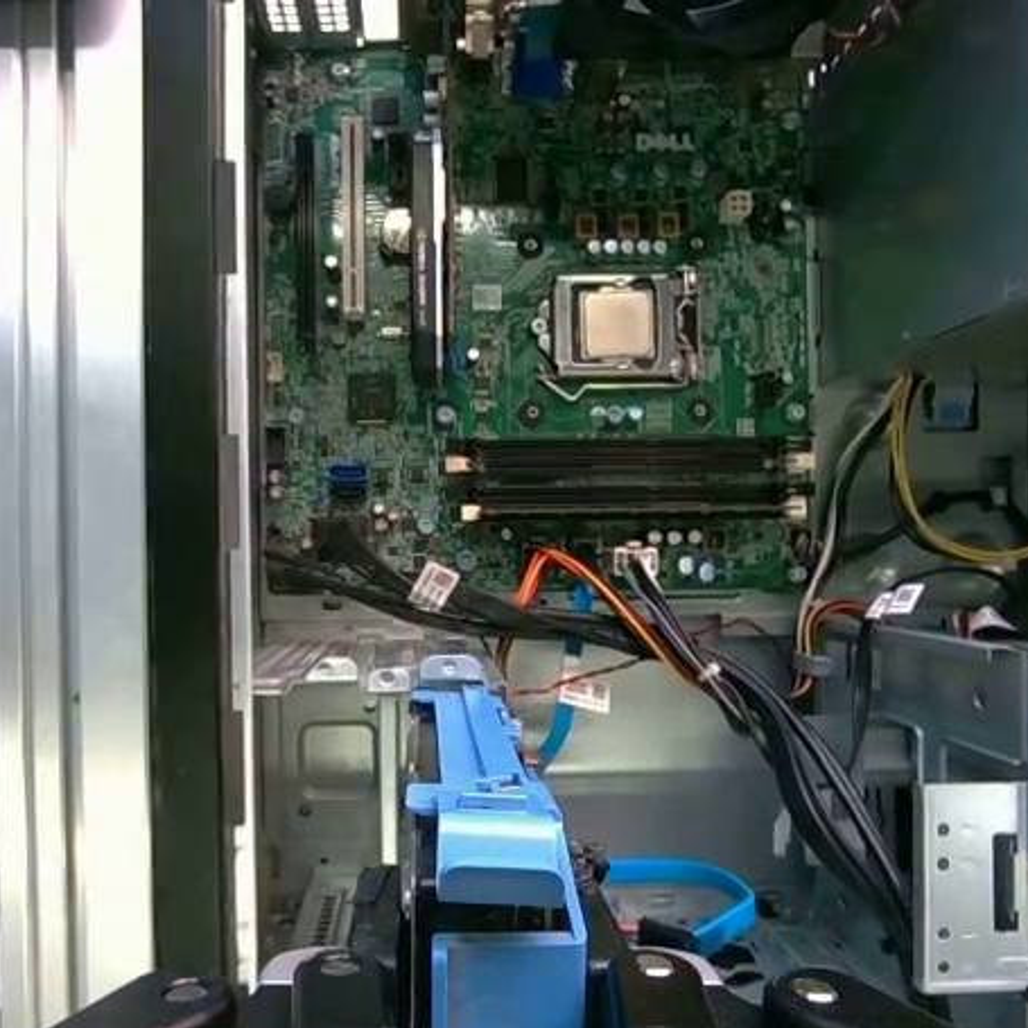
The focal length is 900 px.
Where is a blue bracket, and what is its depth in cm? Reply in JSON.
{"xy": [507, 992], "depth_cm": 11.3}
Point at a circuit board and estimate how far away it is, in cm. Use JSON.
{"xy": [602, 181], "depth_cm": 39.8}
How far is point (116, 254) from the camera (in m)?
0.417
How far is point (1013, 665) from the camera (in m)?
0.265
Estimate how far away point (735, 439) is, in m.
0.393
